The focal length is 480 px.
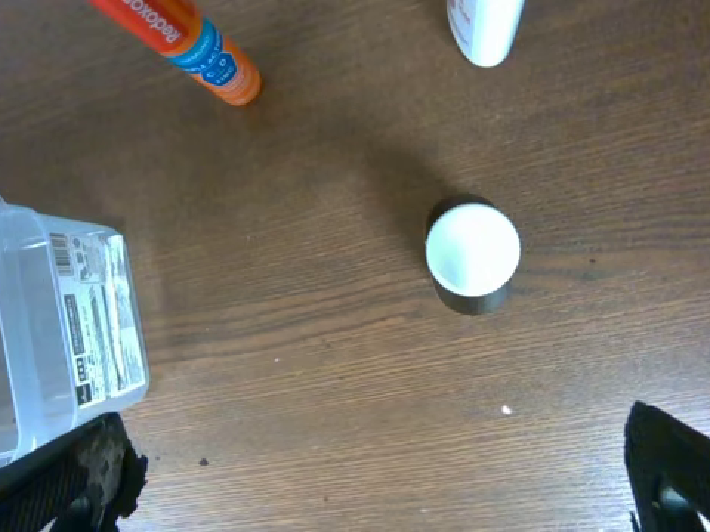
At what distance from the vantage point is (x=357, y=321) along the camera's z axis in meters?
0.274

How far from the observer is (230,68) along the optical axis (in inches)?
9.83

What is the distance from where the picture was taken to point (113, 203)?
0.306 metres

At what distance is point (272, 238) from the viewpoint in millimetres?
284

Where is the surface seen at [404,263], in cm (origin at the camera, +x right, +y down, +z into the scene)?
(2.8, -0.1, 26.9)

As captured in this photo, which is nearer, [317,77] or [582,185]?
[582,185]

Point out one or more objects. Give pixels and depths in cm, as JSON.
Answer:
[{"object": "white bottle", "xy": [484, 27], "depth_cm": 21.6}, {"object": "container", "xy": [45, 318], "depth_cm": 22.0}, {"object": "small white-lidded jar", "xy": [472, 254], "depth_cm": 15.2}, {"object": "orange glue stick", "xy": [178, 43], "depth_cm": 21.1}]

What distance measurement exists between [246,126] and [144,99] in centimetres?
7.2

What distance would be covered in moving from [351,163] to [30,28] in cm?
24.1

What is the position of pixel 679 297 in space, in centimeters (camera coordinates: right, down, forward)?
(16.5, 1.6, 24.1)

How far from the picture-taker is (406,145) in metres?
0.269

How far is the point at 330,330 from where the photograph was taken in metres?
0.277

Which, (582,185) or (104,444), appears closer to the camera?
(104,444)

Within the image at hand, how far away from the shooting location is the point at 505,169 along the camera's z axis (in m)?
0.258

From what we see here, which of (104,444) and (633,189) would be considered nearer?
(104,444)

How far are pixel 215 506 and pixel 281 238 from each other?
0.168 metres

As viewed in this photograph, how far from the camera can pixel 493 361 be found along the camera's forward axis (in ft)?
0.851

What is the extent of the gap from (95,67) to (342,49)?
164 millimetres
